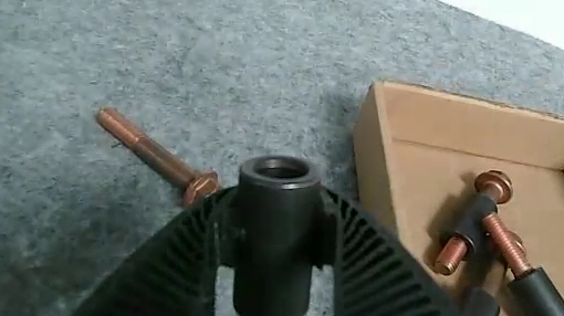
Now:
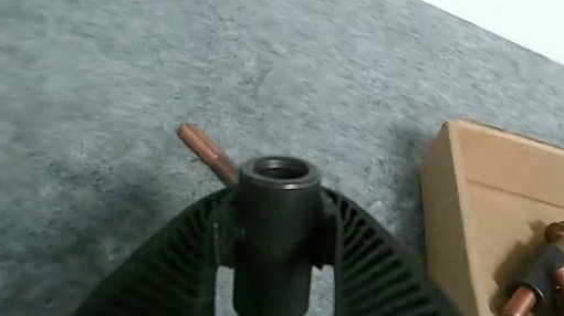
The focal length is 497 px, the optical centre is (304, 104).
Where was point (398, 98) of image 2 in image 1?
[329, 66]
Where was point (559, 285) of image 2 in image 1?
[488, 232]
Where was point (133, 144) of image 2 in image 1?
[46, 135]
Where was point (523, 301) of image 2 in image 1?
[455, 250]
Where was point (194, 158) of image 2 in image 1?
[115, 143]
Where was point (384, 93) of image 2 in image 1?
[314, 61]
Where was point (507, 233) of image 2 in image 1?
[438, 187]
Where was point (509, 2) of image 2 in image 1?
out of view
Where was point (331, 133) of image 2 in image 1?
[261, 106]
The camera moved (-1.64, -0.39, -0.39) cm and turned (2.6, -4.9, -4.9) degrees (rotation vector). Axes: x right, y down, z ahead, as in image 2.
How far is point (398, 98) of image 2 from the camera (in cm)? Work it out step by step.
Same point in image 1: (329, 66)
Lens distortion: small
Corrected for the turn = (329, 66) rotated by (-2.6, 4.9, 4.9) degrees = (374, 92)
Parallax in x = 374 - 398 = -24 px
Pixels from centre = 374 - 304 = 70 px
Depth = (focal length * move right - pixels from centre * move ahead) / parallax = (497 * (-1.64) - 70 * (-0.39)) / (-24) = (-815.08 - (-27.3)) / (-24) = -787.78 / (-24) = 32.8 cm
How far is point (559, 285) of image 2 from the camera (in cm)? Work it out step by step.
Same point in image 1: (488, 232)
Lens distortion: small
Corrected for the turn = (488, 232) rotated by (-2.6, 4.9, 4.9) degrees = (528, 279)
Parallax in x = 528 - 559 = -31 px
Pixels from centre = 528 - 304 = 224 px
Depth = (focal length * move right - pixels from centre * move ahead) / parallax = (497 * (-1.64) - 224 * (-0.39)) / (-31) = (-815.08 - (-87.36)) / (-31) = -727.72 / (-31) = 23.5 cm
